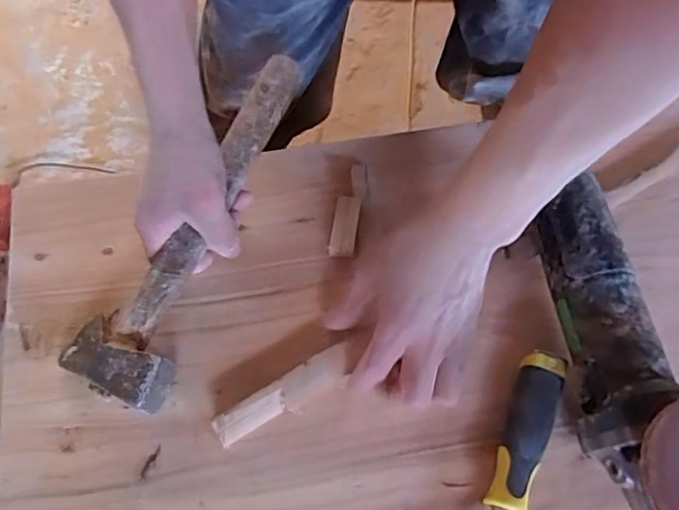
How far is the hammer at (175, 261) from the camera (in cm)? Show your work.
Opposite edges: (300, 68), (83, 377)
Physical size parallel to the image plane ≈ 31.4 cm
Apparent size = sqrt((300 - 83)^2 + (377 - 68)^2) = 378 px
Focal length ≈ 540 px
Distance = focal length * physical size / apparent size = 540 * 31.4 / 378 = 44.9 cm
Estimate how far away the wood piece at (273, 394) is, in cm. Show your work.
Opposite edges: (217, 437), (349, 354)
Physical size parallel to the image plane ≈ 12.0 cm
Apparent size = sqrt((349 - 217)^2 + (437 - 354)^2) = 156 px
Distance = focal length * physical size / apparent size = 540 * 12.0 / 156 = 41.5 cm
